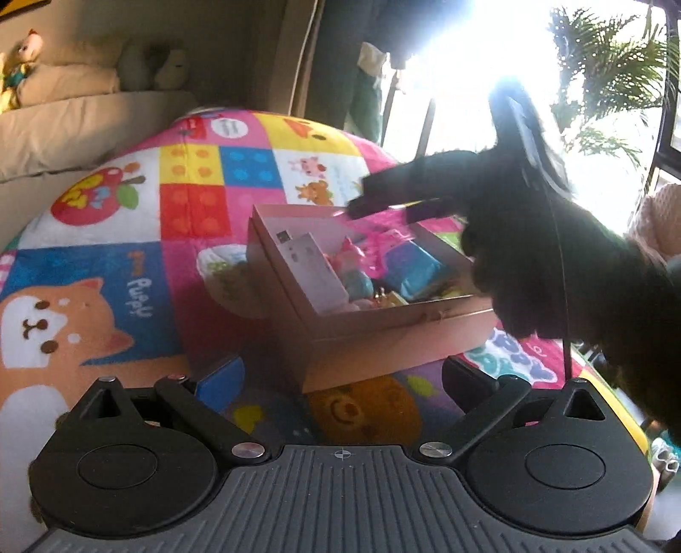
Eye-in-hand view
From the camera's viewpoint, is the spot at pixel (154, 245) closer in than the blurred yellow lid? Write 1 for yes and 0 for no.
can't see any blurred yellow lid
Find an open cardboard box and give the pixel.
(383, 332)
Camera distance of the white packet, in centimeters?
25.9 centimeters
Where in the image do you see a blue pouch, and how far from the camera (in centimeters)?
(413, 267), 31.6 centimeters
